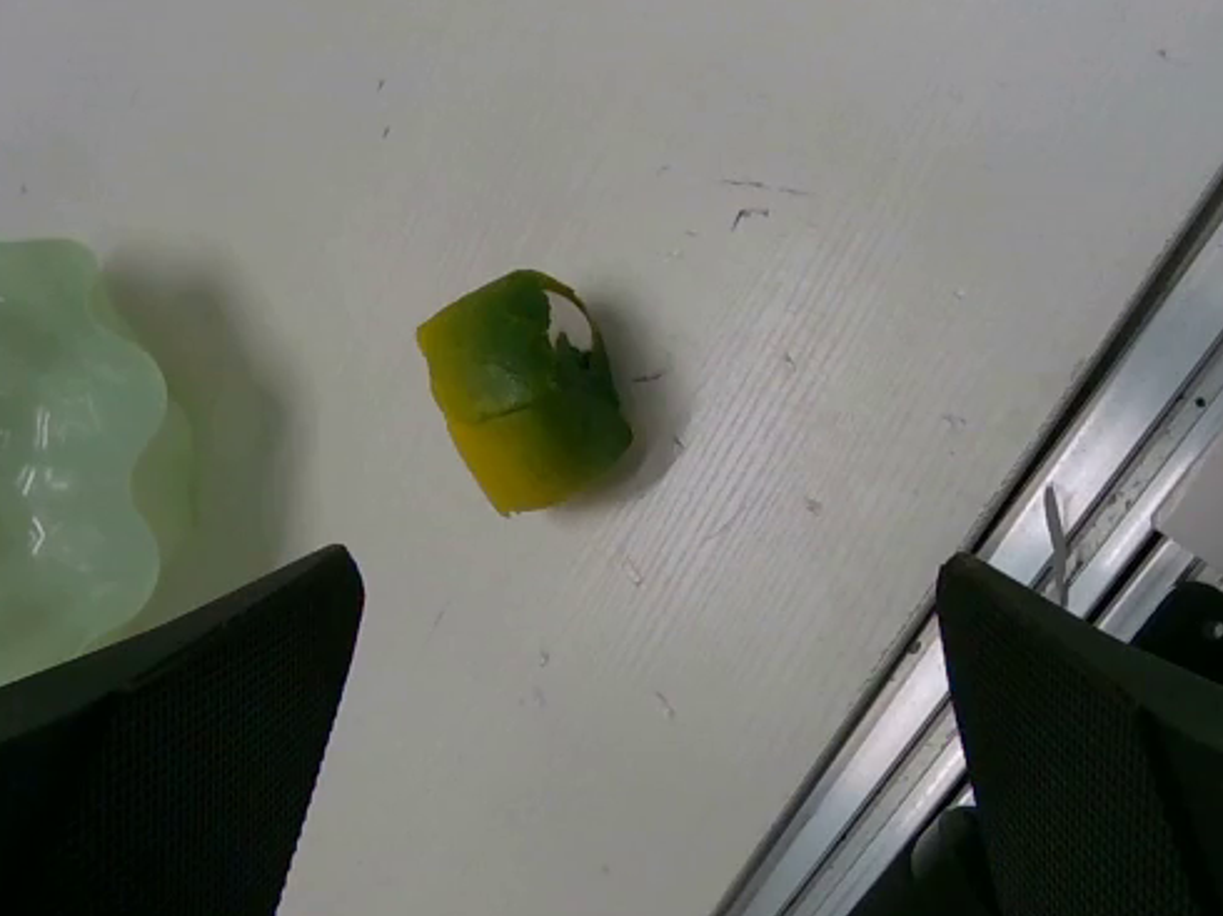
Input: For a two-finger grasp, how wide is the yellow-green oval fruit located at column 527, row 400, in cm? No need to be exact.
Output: 6 cm
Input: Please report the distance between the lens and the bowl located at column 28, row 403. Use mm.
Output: 499 mm
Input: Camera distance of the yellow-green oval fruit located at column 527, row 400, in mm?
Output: 314 mm
